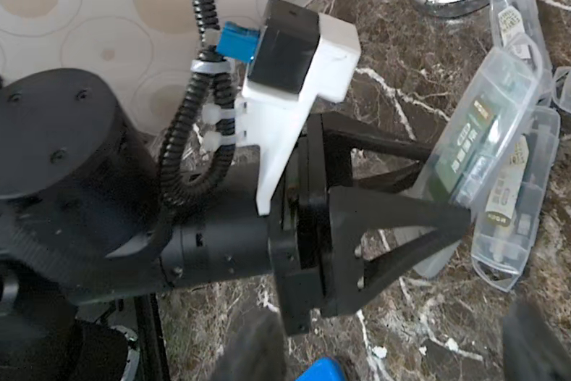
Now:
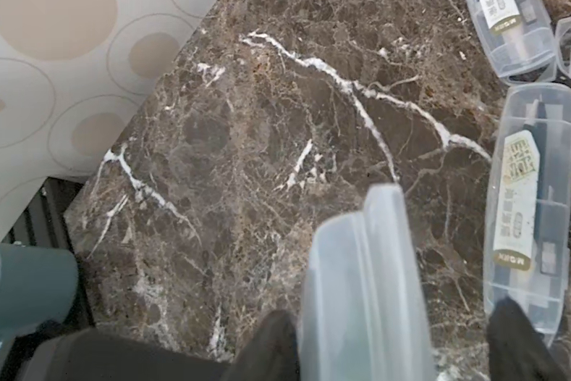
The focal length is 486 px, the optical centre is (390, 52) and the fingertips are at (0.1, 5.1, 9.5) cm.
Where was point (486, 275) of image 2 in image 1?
[477, 229]
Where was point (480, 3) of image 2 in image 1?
[503, 47]
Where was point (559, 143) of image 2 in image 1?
[544, 147]
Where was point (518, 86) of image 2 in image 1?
[521, 107]
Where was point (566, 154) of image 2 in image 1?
[548, 156]
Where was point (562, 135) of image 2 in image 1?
[547, 143]
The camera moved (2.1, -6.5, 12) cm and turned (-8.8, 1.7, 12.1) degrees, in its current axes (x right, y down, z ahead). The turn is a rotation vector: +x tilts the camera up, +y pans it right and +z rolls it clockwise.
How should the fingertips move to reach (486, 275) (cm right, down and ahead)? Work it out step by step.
In image 1: (477, 229)
Lens distortion: small
Without the rotation = (477, 229) rotated by (8.8, -1.7, -12.1) degrees = (485, 129)
Disparity in y = 129 − 275 = -146 px
Pixels from centre = 129 − 52 = 77 px
Depth = (focal length × move down − pixels from centre × move ahead) / disparity = (486 × (-6.5) − 77 × 12) / (-146) = (-3159 − 924) / (-146) = -4083 / (-146) = 28.0 cm
Right of the camera ≈ 5.5 cm
Down from the camera ≈ 11.9 cm
From the fingertips = (right, down, depth) − fingertips = (5.5, 11.9, 28.0) − (0.1, 5.1, 9.5) = (5.4, 6.8, 18.5) cm
Between the fingers? no
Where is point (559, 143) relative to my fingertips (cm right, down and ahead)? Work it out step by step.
In image 1: (544, 147)
Lens distortion: small
Without the rotation = (544, 147) rotated by (8.8, -1.7, -12.1) degrees = (535, 39)
Disparity in y = 39 − 143 = -104 px
Pixels from centre = 39 − 52 = -13 px
Depth = (focal length × move down − pixels from centre × move ahead) / disparity = (486 × (-6.5) − (-13) × 12) / (-104) = (-3159 − (-156)) / (-104) = -3003 / (-104) = 28.9 cm
Right of the camera ≈ 10.1 cm
Down from the camera ≈ 5.0 cm
From the fingertips = (right, down, depth) − fingertips = (10.1, 5.0, 28.9) − (0.1, 5.1, 9.5) = (10.0, -0.1, 19.4) cm
Between the fingers? no
